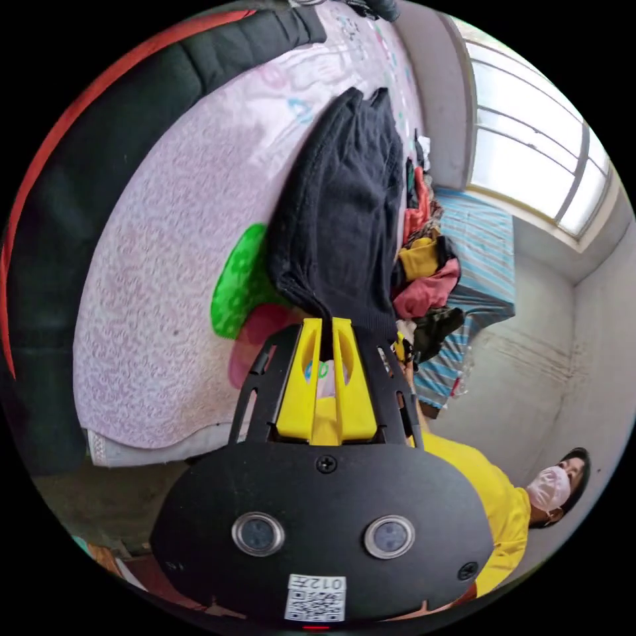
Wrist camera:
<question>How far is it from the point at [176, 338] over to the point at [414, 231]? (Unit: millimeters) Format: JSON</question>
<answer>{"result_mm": 1068}</answer>
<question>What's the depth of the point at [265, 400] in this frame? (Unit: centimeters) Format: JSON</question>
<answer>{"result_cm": 7.1}</answer>
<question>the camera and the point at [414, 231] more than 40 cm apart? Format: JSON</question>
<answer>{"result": true}</answer>
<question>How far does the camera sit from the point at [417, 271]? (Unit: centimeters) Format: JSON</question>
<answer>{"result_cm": 78.8}</answer>
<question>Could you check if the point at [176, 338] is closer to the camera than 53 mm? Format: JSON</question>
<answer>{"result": false}</answer>
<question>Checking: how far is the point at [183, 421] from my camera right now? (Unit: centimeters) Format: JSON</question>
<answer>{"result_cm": 15.0}</answer>
